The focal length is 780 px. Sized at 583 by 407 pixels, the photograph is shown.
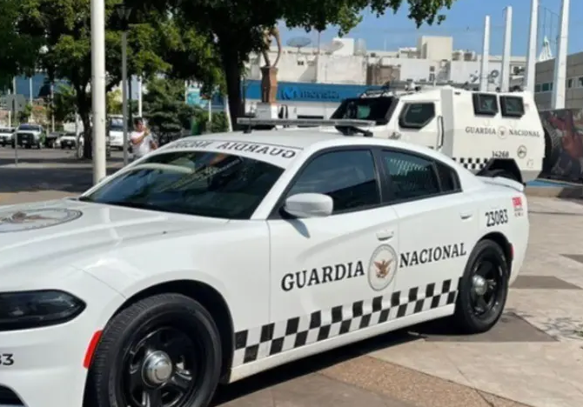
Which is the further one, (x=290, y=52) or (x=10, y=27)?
(x=290, y=52)

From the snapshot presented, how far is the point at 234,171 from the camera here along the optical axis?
5.03 m

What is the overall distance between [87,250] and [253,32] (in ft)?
55.8

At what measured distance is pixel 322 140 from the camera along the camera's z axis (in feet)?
17.5

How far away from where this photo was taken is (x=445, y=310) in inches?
237

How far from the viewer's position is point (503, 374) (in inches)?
216

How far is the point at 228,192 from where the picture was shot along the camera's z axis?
486cm

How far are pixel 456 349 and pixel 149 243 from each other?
3014 mm

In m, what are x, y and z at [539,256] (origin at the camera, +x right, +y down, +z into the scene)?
(3.39, 0.72, 10.65)

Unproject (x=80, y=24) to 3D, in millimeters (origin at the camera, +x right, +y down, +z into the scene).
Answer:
(-7428, -6290, 27702)

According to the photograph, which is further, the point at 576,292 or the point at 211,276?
the point at 576,292

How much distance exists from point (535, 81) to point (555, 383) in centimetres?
4498

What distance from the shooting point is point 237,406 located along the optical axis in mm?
4660

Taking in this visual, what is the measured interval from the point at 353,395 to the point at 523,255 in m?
2.68

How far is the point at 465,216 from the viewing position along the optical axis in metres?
6.04

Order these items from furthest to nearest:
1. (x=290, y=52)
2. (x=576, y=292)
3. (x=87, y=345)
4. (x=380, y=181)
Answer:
(x=290, y=52) → (x=576, y=292) → (x=380, y=181) → (x=87, y=345)

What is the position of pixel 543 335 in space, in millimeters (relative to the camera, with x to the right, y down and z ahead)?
(2130, 1115, 6588)

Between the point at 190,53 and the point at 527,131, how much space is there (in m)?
20.7

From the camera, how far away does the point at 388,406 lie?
188 inches

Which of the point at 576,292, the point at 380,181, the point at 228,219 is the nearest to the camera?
the point at 228,219

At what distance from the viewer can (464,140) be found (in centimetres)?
1672

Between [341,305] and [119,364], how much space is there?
1668 millimetres

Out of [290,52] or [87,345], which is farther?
[290,52]
